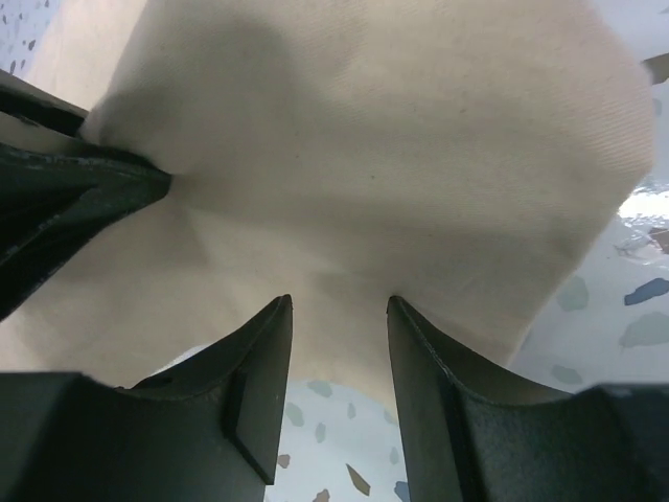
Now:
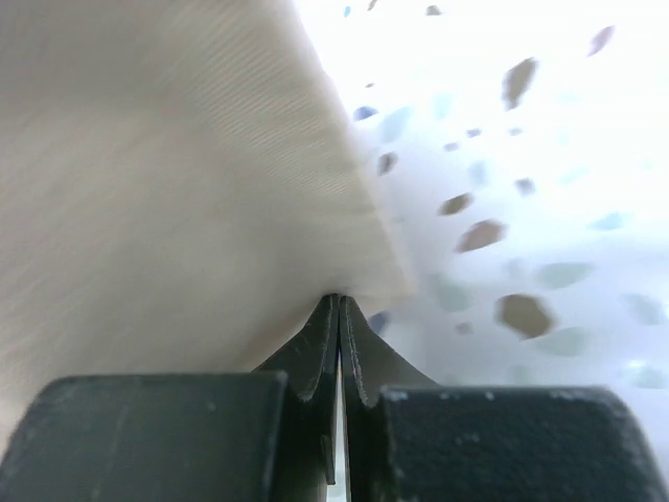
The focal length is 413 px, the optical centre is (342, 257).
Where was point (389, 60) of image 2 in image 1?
out of view
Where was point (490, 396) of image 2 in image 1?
on the gripper
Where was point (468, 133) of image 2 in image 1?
out of view
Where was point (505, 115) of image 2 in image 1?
out of view
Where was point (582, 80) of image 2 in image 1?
out of view
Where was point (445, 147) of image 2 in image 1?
out of view
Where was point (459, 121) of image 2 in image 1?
out of view
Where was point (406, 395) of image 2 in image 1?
on the gripper
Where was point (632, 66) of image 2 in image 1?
out of view
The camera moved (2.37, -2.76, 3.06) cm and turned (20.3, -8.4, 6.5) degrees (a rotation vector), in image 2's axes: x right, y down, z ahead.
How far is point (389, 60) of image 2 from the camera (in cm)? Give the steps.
Same point in image 1: out of view, so can't triangulate
Depth by eye ~ 24.3 cm
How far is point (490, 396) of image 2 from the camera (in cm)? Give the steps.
Same point in image 1: it moves with the camera, so can't triangulate
Depth by eye ~ 3.3 cm
